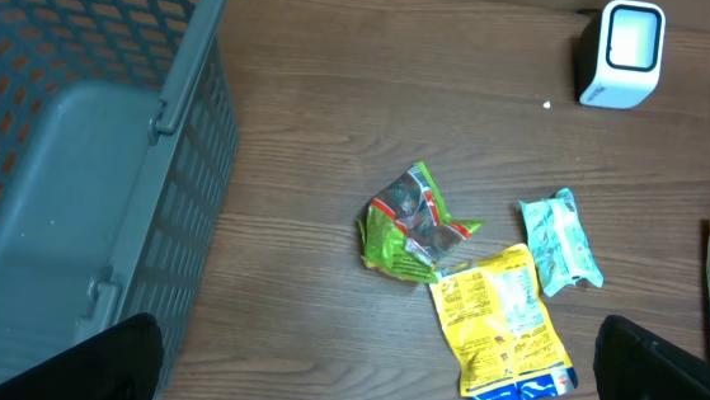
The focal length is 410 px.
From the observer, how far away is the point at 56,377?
0.068m

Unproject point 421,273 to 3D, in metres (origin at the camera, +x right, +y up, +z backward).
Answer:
(0.075, -0.084, -0.468)

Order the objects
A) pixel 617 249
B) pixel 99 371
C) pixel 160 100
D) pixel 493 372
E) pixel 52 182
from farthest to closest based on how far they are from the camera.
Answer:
pixel 617 249 > pixel 52 182 > pixel 493 372 > pixel 160 100 > pixel 99 371

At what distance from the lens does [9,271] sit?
46.4 centimetres

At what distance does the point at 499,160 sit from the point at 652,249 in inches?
9.20

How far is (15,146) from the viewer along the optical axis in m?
0.472

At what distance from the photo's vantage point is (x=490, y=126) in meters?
0.566

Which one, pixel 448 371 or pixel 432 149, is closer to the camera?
pixel 448 371

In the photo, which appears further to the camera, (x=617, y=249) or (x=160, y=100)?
(x=617, y=249)

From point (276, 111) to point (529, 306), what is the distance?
1.333ft

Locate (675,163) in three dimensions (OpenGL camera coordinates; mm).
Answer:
(460, 53, -566)

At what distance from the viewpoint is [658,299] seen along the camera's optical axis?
0.513m

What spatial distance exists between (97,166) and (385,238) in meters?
0.353

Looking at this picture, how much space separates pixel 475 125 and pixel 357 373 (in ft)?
1.172

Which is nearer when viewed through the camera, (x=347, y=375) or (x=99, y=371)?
(x=99, y=371)

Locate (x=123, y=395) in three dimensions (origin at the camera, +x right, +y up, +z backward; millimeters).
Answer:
(-46, -39, -85)

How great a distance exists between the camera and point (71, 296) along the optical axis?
463 mm

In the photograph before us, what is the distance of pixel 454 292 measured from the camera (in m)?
0.491

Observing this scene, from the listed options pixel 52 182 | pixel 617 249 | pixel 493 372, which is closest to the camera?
pixel 493 372

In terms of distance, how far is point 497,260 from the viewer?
50.5 cm

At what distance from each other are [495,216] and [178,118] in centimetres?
40.9

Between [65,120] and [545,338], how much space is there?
63.6cm

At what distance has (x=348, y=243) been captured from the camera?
20.26 inches
